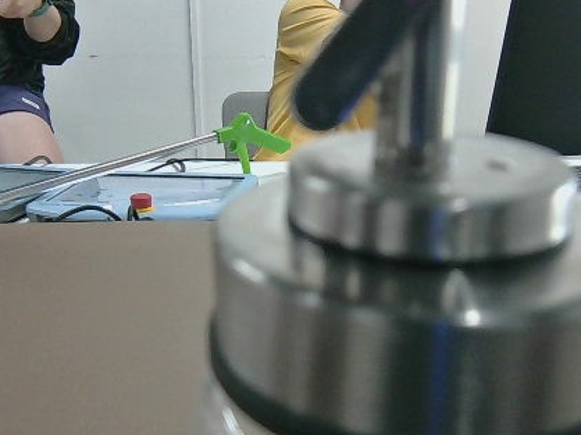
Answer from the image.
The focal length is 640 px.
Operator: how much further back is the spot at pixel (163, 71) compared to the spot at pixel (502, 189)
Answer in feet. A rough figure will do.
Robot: 7 ft
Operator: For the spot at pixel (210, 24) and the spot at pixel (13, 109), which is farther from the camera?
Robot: The spot at pixel (210, 24)
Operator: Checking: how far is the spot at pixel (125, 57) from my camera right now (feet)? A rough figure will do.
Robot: 8 ft
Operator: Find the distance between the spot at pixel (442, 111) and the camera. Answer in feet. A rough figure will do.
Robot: 1 ft
